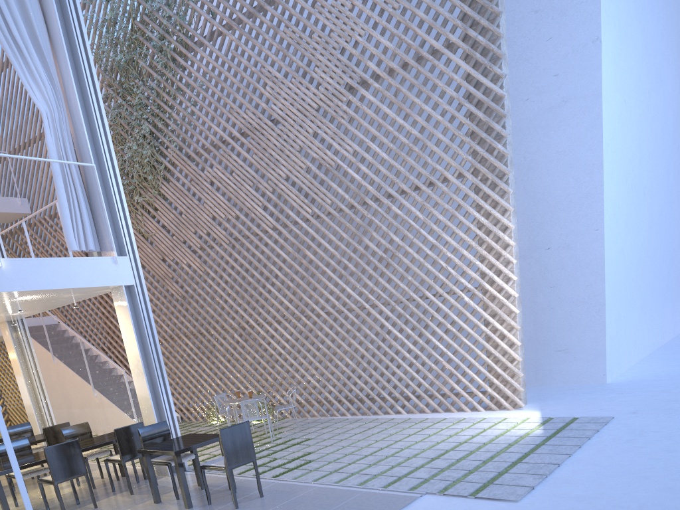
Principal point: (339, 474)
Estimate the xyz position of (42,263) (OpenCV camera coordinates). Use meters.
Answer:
(-1.62, -1.15, 2.96)

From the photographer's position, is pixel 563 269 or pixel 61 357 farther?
pixel 61 357

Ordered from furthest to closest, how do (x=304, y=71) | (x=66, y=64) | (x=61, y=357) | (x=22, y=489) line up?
(x=61, y=357) → (x=304, y=71) → (x=66, y=64) → (x=22, y=489)

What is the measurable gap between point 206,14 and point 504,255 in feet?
10.5

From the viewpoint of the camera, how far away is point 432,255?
405cm

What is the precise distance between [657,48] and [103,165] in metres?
5.37

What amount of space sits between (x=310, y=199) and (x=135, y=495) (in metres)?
4.08

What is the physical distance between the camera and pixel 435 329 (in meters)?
4.22

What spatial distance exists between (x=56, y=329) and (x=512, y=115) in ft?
17.9

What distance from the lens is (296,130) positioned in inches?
170

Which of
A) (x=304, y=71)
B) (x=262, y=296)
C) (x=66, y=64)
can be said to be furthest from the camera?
(x=262, y=296)

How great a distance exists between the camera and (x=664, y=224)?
6.01 m

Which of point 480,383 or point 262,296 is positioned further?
point 262,296

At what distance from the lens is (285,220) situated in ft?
15.2

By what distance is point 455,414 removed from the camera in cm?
427

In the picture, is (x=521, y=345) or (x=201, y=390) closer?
(x=521, y=345)

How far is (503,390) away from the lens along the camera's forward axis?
4.08 meters

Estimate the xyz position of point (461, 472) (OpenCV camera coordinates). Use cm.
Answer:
(62, -1, 278)

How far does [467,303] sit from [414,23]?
265cm

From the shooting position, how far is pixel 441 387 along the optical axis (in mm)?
4337

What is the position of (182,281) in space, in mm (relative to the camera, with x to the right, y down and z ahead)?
(-1577, -1928, 5463)

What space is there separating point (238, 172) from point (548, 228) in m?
2.67

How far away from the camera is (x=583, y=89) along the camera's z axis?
4.06m
